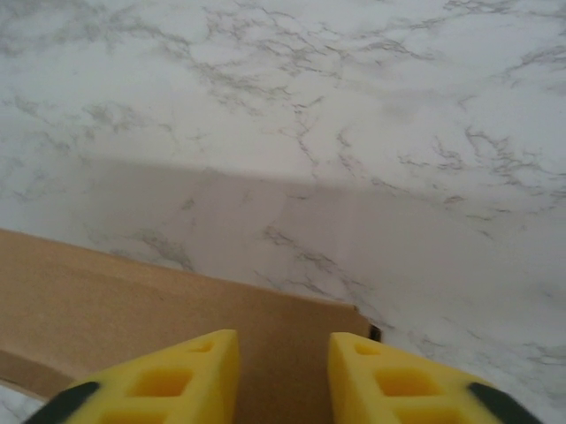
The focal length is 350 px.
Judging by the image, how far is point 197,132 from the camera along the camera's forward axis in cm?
34.9

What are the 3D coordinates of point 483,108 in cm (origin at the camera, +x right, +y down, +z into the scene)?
(16.2, -8.6, 27.9)

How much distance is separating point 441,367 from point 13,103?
1.846 ft

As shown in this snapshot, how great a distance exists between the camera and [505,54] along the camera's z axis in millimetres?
289

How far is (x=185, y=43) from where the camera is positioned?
1.304 feet

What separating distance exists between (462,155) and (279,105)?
0.166m

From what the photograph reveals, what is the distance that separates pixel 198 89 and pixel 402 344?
0.309 meters

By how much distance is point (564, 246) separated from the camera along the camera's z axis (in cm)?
23.2

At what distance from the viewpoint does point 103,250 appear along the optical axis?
331 mm

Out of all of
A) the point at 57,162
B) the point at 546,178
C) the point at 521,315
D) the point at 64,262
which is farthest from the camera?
the point at 57,162

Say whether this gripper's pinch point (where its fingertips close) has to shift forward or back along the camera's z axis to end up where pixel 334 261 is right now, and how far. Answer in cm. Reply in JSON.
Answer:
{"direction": "forward", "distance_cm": 17.6}

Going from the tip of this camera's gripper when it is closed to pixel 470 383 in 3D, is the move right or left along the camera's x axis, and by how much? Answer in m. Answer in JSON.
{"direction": "right", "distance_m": 0.034}

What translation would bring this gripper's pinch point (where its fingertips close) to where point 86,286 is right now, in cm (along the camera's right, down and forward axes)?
(-8.1, -0.7, 4.8)

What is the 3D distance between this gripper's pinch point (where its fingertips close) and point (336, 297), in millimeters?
174

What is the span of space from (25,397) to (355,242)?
0.313 meters

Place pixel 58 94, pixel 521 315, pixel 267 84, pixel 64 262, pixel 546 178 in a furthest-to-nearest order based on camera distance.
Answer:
pixel 58 94
pixel 267 84
pixel 546 178
pixel 521 315
pixel 64 262

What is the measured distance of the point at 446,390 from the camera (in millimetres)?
62

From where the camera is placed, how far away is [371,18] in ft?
1.109

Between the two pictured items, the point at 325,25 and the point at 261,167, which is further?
the point at 325,25

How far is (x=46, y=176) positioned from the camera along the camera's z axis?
385 mm

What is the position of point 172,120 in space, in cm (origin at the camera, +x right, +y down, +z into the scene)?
(-11.5, -9.9, 36.3)

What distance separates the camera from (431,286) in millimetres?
245

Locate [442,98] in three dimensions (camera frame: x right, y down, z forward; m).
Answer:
(0.135, -0.098, 0.291)

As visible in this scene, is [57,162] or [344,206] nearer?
[344,206]

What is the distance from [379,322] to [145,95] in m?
0.336

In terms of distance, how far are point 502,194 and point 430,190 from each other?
0.050m

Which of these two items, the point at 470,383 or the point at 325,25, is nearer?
the point at 470,383
